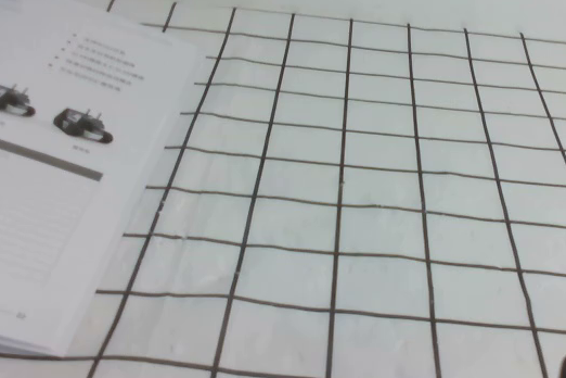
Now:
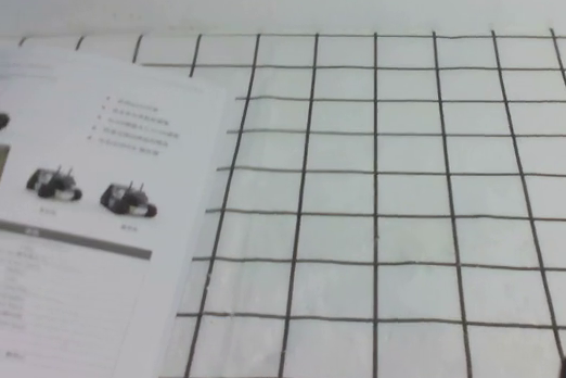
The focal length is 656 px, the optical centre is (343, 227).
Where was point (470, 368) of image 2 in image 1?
[432, 300]
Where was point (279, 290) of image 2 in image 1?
[236, 219]
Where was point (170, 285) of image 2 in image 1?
[120, 206]
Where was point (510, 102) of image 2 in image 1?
[479, 85]
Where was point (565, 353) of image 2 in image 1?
[530, 294]
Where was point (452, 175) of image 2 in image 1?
[421, 138]
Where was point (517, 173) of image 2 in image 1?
[485, 141]
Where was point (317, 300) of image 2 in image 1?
[276, 232]
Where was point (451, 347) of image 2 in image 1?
[414, 280]
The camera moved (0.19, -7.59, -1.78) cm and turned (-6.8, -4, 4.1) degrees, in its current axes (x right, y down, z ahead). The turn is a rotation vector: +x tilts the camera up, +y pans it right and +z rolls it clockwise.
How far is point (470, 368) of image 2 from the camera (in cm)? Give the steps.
Match in image 1: (432, 300)
Lens distortion: small
Corrected for the turn = (432, 300) rotated by (6.8, 4, -4.1) degrees = (481, 214)
Disparity in y = 214 - 368 = -154 px
Pixels from centre = 214 - 227 = -13 px
Depth = (focal length * move down - pixels from centre * move ahead) / disparity = (656 * (-7.59) - (-13) * (-1.78)) / (-154) = (-4979.04 - 23.14) / (-154) = -5002.18 / (-154) = 32.5 cm
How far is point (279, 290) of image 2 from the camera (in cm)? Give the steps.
Match in image 1: (236, 219)
Lens distortion: small
Corrected for the turn = (236, 219) rotated by (6.8, 4, -4.1) degrees = (279, 147)
Disparity in y = 147 - 290 = -143 px
Pixels from centre = 147 - 227 = -80 px
Depth = (focal length * move down - pixels from centre * move ahead) / disparity = (656 * (-7.59) - (-80) * (-1.78)) / (-143) = (-4979.04 - 142.4) / (-143) = -5121.44 / (-143) = 35.8 cm
